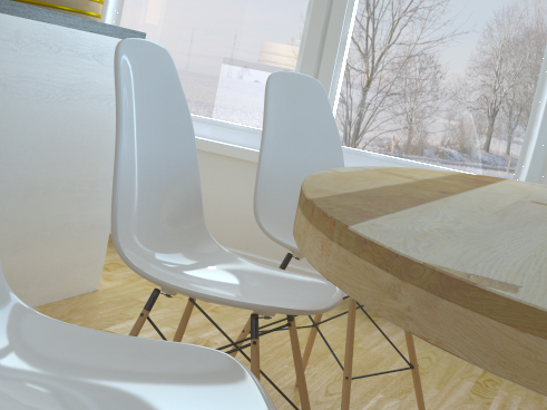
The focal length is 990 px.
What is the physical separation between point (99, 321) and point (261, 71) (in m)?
1.75

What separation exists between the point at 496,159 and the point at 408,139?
38 cm

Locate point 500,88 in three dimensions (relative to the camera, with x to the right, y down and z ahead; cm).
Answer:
(94, -49, 420)

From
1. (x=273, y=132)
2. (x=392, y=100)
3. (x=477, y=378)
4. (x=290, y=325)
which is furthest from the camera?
(x=392, y=100)

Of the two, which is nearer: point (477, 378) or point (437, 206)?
point (437, 206)

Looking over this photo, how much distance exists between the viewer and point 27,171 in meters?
2.95

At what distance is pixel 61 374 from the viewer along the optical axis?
1.25 meters

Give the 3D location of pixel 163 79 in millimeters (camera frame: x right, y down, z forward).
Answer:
(-234, -266, 2072)

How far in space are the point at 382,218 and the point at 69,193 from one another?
2.16 meters

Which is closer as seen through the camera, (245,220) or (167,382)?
(167,382)

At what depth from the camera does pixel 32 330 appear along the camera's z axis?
1.33 metres

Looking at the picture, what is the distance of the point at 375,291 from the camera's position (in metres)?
1.00

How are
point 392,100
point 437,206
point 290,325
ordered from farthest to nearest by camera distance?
point 392,100 > point 290,325 > point 437,206

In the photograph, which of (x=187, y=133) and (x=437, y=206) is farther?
(x=187, y=133)

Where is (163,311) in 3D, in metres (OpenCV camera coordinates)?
(-0.39, 0.37, 3.48)

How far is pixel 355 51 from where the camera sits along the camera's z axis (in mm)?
4382

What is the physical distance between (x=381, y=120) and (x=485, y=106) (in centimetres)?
44

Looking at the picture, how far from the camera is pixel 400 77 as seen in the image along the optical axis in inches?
170

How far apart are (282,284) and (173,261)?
0.23 m

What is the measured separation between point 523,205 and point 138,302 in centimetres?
194

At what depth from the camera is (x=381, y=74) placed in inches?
171

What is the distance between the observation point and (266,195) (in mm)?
2594

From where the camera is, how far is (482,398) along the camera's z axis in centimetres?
326
